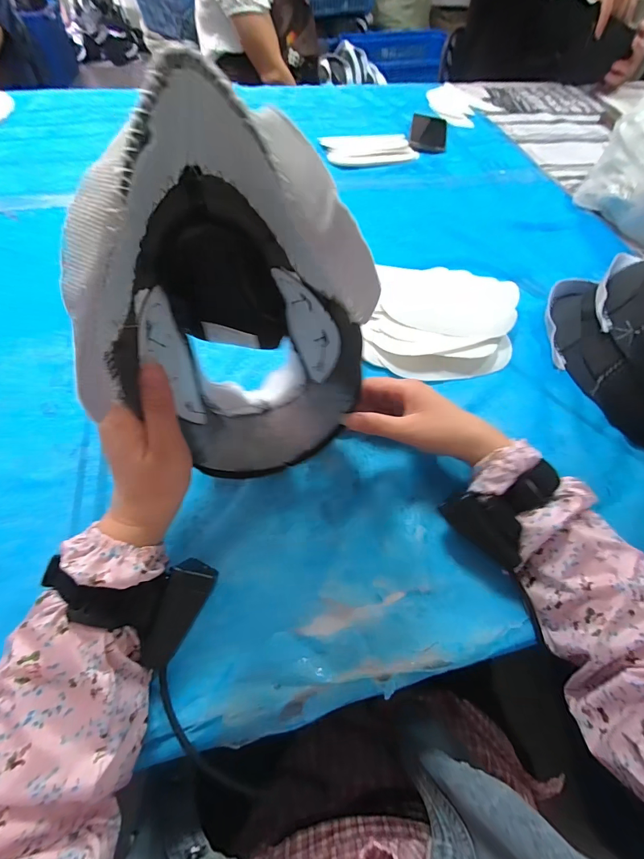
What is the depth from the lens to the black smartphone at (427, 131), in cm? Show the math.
Edges: (427, 115), (427, 153)
Physical span across the line of sight ≈ 7.9 cm
Span in pixels = 153 - 115 = 38 px
Focal length ≈ 360 px
Distance from the camera = focal length * physical span / span in pixels = 360 * 7.9 / 38 = 74.8 cm
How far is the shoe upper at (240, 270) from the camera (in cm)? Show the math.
Edges: (197, 51), (200, 471)
Physical span across the line of sight ≈ 29.1 cm
Span in pixels = sqrt((200 - 197)^2 + (471 - 51)^2) = 420 px
Distance from the camera = focal length * physical span / span in pixels = 360 * 29.1 / 420 = 24.9 cm
